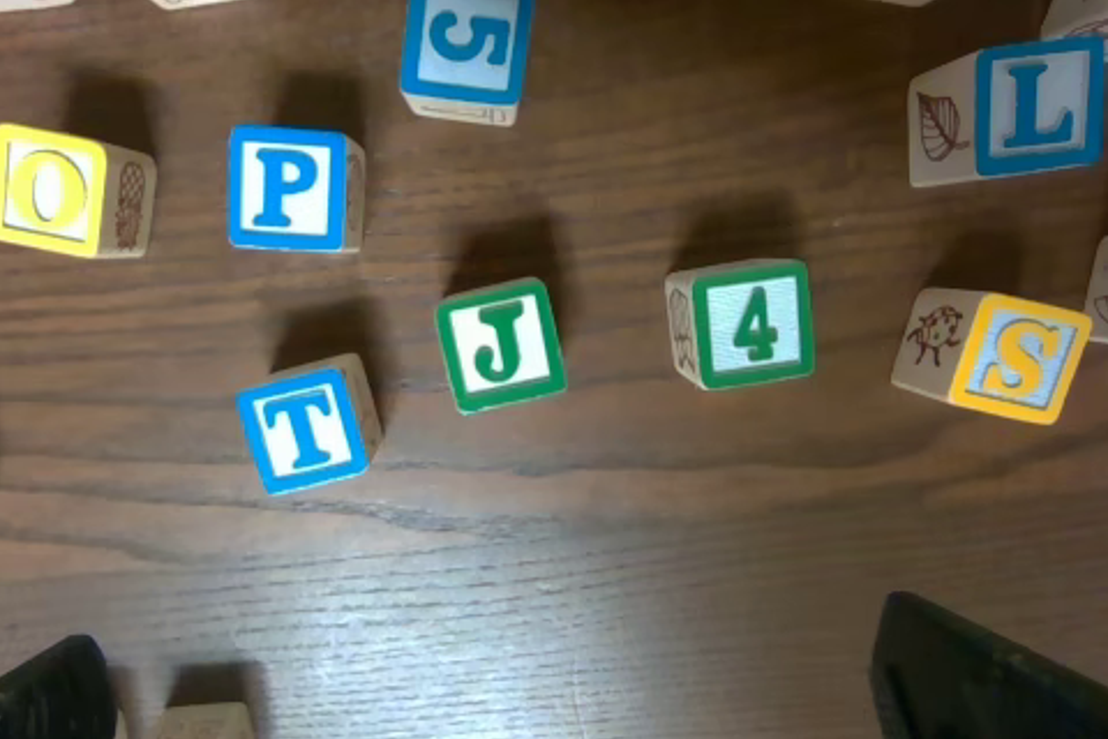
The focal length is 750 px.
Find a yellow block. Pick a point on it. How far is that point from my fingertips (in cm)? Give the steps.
Where the fingertips would meet: pixel (466, 682), depth ≈ 9.5 cm
Yellow block: pixel (1026, 338), depth ≈ 19.1 cm
Forward = object depth − fingertip depth = 19.1 − 9.5 = 9.6 cm
Right of the fingertips ≈ 14.4 cm
Down from the fingertips ≈ -5.3 cm
Total distance = √(forward² + right² + down²) = √(9.6² + 14.4² + (-5.3)²) = 18.1 cm
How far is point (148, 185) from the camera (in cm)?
21.6
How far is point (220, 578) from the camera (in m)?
0.245
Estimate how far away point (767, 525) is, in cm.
23.5
